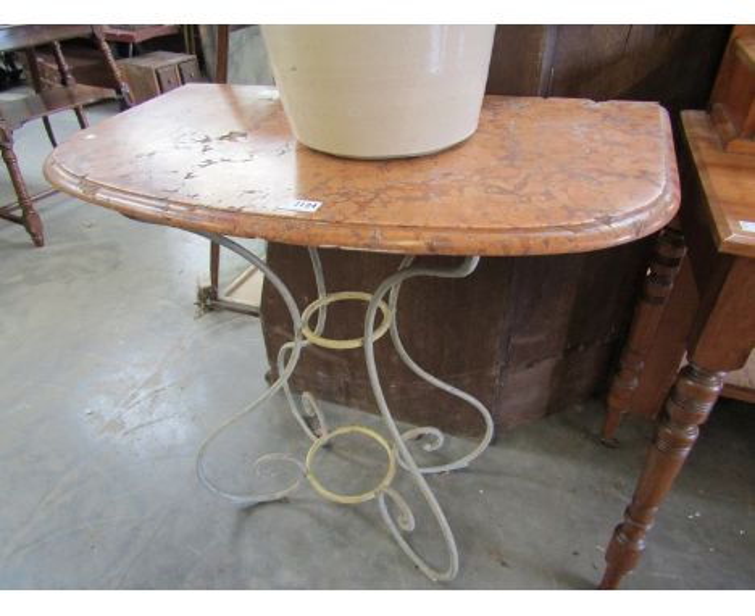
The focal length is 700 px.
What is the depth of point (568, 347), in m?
1.505
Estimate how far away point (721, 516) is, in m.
1.408
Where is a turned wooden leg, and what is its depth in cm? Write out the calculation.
Position in the image: (662, 466)
Opposite edges: (607, 587), (705, 370)
Size in the image = √((705 − 607)² + (587 − 370)²) = 238 px
Real size ≈ 37.1 cm
Depth = focal length × real size / size in the image = 700 × 37.1 / 238 = 109.1 cm
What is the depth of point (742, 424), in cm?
160.5
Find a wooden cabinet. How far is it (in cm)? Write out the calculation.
Position in the image: (158, 73)
Opposite edges: (125, 78), (197, 66)
Size in the image = √((197 − 125)² + (78 − 66)²) = 73 px
Real size ≈ 35.8 cm
Depth = focal length × real size / size in the image = 700 × 35.8 / 73 = 343.3 cm
